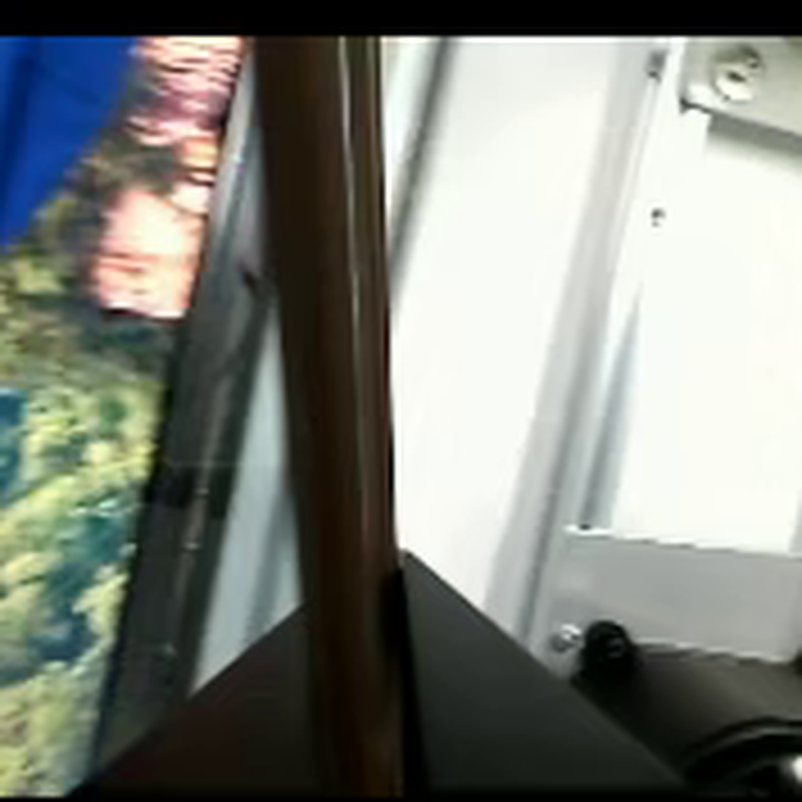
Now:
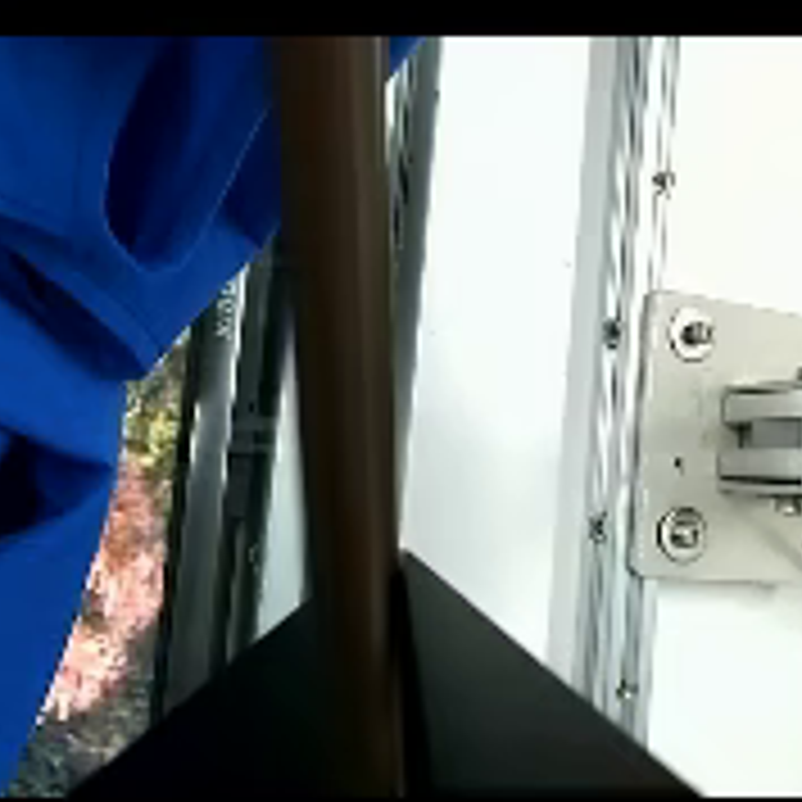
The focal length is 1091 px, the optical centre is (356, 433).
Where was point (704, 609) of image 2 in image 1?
[744, 162]
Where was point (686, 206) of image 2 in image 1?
out of view
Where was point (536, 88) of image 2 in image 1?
out of view
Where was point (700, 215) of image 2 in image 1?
out of view
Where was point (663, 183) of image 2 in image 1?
out of view
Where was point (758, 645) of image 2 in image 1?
[796, 211]
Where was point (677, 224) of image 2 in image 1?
out of view
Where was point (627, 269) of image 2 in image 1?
out of view
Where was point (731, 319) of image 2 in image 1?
out of view
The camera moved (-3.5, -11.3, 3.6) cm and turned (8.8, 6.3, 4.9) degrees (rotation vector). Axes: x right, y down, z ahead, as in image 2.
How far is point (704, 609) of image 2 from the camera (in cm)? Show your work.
Match in image 1: (744, 162)
Lens distortion: small
Corrected for the turn = (744, 162) rotated by (-8.8, -6.3, -4.9) degrees = (589, 315)
Shift in y = 315 − 609 = -294 px
Pixels from centre = 315 − 433 = -118 px
Depth = (focal length × move down − pixels from centre × move ahead) ÷ shift = (1091 × (-11.3) − (-118) × 3.6) ÷ (-294) = (-12328.3 − (-424.8)) ÷ (-294) = -11903.5 ÷ (-294) = 40.5 cm
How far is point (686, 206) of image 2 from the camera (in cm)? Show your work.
Match in image 1: out of view, so can't triangulate
Depth ≈ 40.0 cm
